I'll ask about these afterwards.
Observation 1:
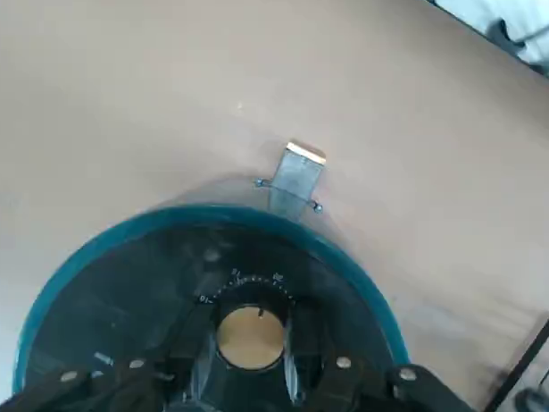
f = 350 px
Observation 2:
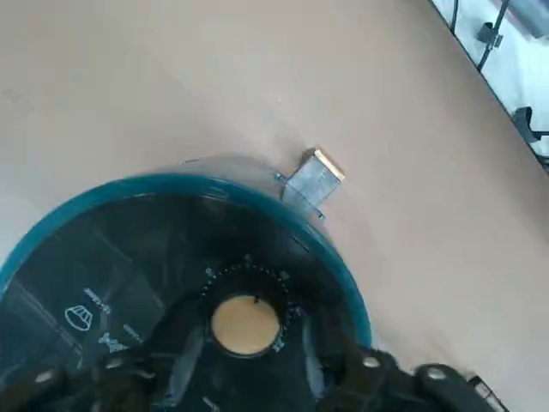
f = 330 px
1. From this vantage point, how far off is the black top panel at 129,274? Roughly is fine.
Approx. 17 cm
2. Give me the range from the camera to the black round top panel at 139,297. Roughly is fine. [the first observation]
Approx. 17 cm
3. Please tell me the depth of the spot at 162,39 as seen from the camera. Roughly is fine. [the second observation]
Approx. 39 cm
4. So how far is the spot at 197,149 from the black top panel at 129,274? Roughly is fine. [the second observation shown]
Approx. 27 cm
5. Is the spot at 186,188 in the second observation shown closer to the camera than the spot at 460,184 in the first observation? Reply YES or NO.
YES
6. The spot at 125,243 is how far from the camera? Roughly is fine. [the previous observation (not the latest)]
Approx. 17 cm
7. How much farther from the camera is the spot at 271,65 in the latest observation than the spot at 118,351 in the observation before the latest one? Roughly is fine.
23 cm
